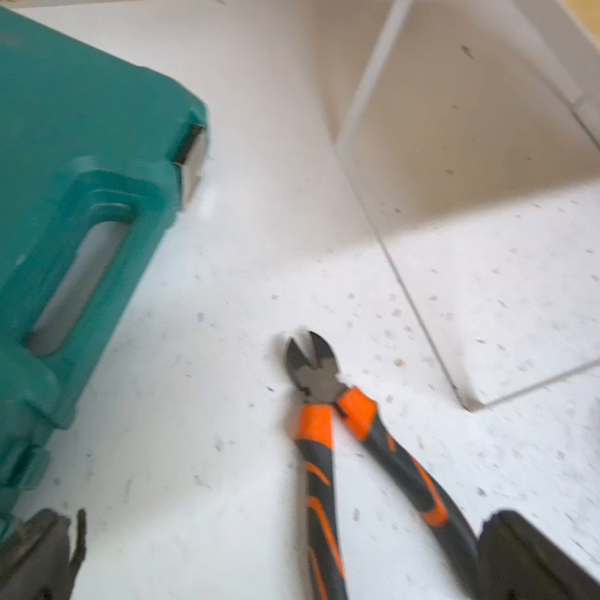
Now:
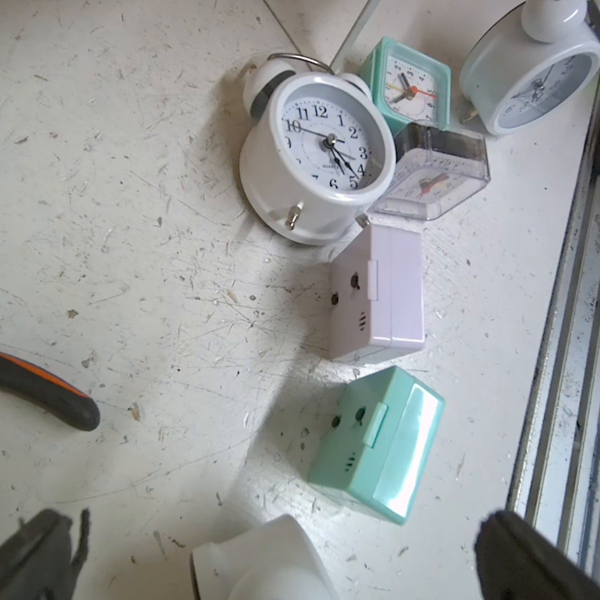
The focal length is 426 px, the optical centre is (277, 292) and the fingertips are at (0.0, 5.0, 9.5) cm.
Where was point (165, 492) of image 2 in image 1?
out of view
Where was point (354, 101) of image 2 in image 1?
out of view
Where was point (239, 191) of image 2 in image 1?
out of view
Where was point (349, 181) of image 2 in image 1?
out of view
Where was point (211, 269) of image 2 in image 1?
[593, 522]
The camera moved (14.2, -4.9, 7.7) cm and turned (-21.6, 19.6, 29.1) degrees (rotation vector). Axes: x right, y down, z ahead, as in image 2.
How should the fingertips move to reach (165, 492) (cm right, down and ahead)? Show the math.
Match in image 1: out of view, so can't triangulate
Depth ≈ 20.5 cm
Right of the camera ≈ -5.4 cm
Down from the camera ≈ 9.1 cm
Offset = (right, down, depth) − fingertips = (-5.4, 9.1, 20.5) − (0.0, 5.0, 9.5) = (-5.4, 4.1, 11.0) cm
Between the fingers? no
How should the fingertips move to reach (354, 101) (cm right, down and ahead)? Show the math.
Match in image 1: out of view, so can't triangulate
Depth ≈ 25.1 cm
Right of the camera ≈ 4.6 cm
Down from the camera ≈ -10.5 cm
Offset = (right, down, depth) − fingertips = (4.6, -10.5, 25.1) − (0.0, 5.0, 9.5) = (4.6, -15.5, 15.6) cm
Between the fingers? no
